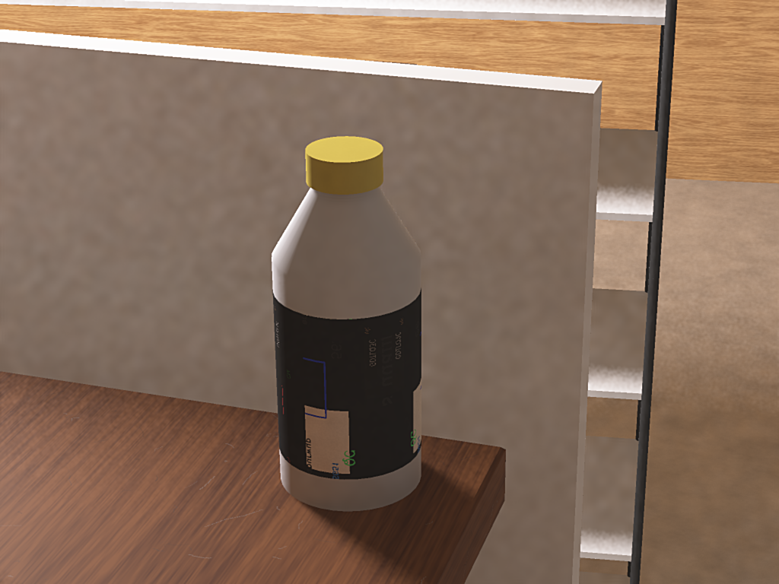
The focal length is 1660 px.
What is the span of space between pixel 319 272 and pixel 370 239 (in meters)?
0.024

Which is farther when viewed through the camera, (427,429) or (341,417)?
(427,429)

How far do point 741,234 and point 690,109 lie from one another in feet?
1.065

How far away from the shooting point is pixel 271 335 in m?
0.872

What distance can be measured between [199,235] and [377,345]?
242 millimetres

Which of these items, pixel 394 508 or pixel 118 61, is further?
pixel 118 61

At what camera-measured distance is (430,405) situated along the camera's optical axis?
85.8cm

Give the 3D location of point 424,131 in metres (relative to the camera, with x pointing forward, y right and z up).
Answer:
(0.797, 0.017, 0.077)

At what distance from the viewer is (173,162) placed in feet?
2.781

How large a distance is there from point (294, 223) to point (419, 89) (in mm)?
167

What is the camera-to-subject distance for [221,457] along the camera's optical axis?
0.712 meters

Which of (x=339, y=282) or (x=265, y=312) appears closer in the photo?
(x=339, y=282)

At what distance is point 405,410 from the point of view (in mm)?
665

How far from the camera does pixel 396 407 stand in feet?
2.166

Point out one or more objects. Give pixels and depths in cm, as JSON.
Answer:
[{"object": "bottle", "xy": [348, 336], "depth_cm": 63.9}]

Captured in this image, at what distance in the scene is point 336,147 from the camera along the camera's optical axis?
2.102ft

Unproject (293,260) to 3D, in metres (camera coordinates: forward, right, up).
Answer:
(0.639, -0.037, 0.012)

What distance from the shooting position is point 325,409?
65.4 cm
